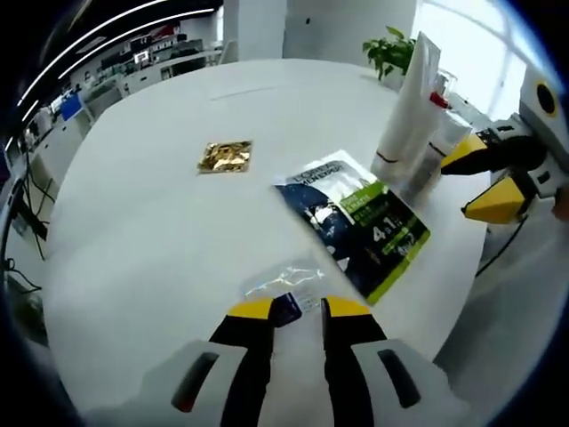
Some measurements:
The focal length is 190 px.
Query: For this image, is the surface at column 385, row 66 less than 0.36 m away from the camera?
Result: No.
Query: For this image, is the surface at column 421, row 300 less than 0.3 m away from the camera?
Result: Yes.
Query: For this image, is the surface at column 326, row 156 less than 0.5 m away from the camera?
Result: Yes.
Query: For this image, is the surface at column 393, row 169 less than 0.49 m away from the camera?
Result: Yes.
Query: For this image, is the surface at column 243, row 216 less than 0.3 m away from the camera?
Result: Yes.
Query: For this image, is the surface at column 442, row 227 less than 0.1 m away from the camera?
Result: No.
